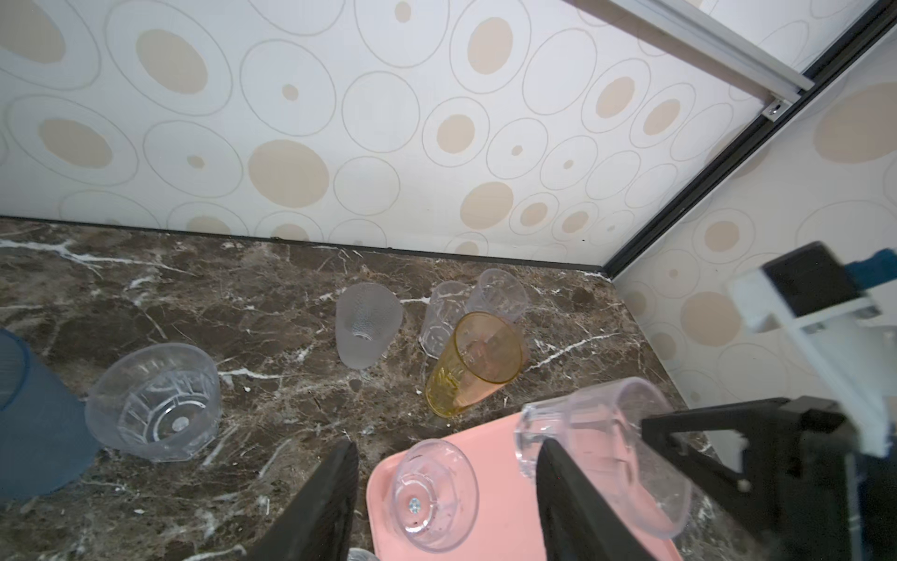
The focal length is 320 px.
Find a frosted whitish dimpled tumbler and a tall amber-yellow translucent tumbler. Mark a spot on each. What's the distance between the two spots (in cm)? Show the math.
Frosted whitish dimpled tumbler: at (369, 306), depth ≈ 39.3 cm
Tall amber-yellow translucent tumbler: at (484, 355), depth ≈ 38.3 cm
Gap in the image plane ≈ 15.2 cm
Depth gap = 39.3 - 38.3 = 1.0 cm
Total distance = √(gap in the image plane² + depth gap²) = √(15.2² + 1.0²) = 15.2 cm
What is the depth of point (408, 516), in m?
0.341
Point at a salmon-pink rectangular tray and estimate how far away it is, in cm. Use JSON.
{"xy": [506, 534], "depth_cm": 36.7}
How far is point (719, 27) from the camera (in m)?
0.398
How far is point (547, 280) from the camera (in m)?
0.687
